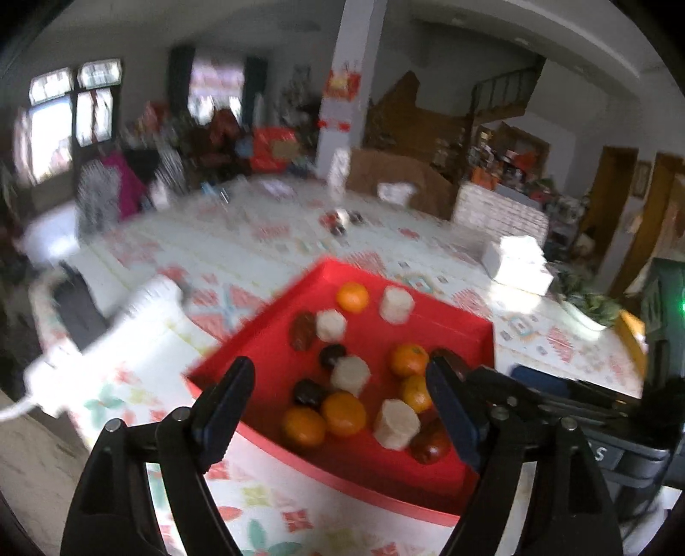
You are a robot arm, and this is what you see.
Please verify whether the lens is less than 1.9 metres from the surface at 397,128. no
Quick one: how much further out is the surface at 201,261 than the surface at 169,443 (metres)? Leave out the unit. 0.298
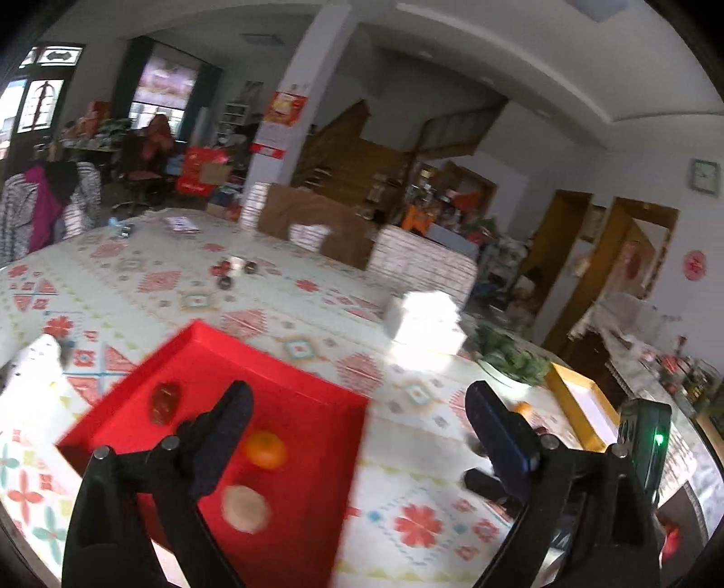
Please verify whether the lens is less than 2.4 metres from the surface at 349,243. yes
